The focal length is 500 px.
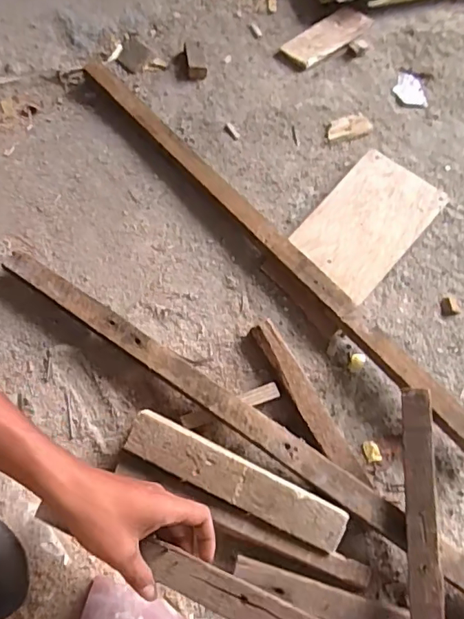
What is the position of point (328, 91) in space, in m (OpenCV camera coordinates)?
(0.152, -0.346, 0.861)

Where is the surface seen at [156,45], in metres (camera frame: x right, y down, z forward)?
(-0.130, -0.430, 0.871)

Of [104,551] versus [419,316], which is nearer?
[104,551]

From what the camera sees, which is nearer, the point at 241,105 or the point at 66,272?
the point at 66,272

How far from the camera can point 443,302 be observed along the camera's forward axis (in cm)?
69.2

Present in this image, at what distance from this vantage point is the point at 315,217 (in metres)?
0.720

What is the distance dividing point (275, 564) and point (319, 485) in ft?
0.299

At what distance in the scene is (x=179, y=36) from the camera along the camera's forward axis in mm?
889

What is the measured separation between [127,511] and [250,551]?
182 millimetres

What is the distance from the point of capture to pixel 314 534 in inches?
19.39

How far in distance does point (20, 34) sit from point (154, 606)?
2.694 feet

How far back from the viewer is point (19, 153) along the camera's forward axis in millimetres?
728

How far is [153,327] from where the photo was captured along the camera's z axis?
0.615 meters

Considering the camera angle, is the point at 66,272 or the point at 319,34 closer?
the point at 66,272

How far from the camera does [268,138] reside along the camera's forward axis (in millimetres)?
800

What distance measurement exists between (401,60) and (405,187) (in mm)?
311

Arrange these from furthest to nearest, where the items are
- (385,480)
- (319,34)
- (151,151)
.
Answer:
(319,34) → (151,151) → (385,480)

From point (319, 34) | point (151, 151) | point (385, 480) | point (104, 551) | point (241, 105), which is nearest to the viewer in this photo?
point (104, 551)

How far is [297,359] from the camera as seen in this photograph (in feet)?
1.993

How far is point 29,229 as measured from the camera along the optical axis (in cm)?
66.4

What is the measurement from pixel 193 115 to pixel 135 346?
420 mm

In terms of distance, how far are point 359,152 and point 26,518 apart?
26.74 inches

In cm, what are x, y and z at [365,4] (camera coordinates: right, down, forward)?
(23.0, -53.0, 95.9)
